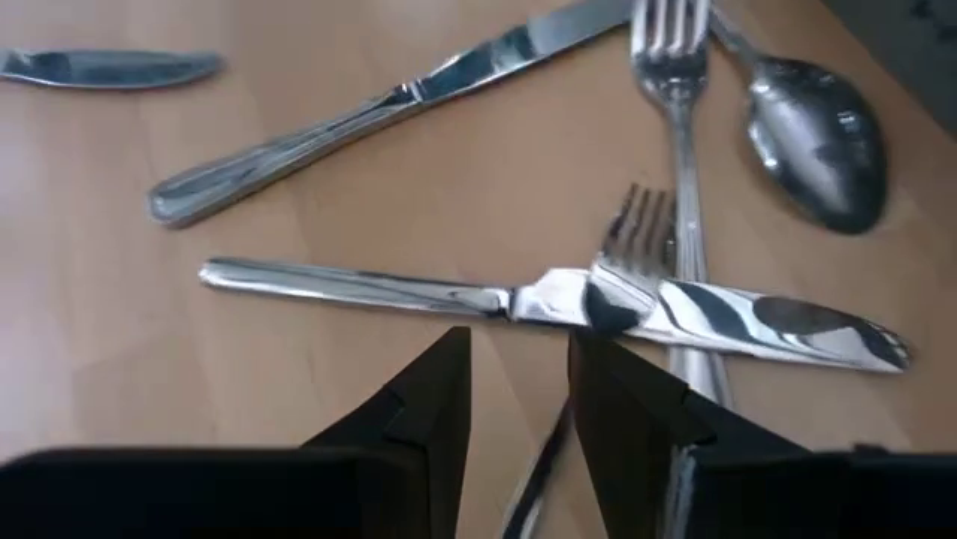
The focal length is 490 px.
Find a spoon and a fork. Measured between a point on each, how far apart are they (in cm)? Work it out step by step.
Spoon: pixel (815, 136), depth ≈ 15.6 cm
Fork: pixel (669, 57), depth ≈ 17.7 cm
Offset in the image plane ≈ 5.2 cm
Depth offset = 17.7 - 15.6 = 2.1 cm
Straight-line distance = √(offset in the image plane² + depth offset²) = √(5.2² + 2.1²) = 5.6 cm
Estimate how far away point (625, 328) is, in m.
0.15
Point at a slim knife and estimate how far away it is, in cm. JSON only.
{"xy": [91, 69], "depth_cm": 21.6}
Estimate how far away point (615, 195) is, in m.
0.17
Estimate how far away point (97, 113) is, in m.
0.21
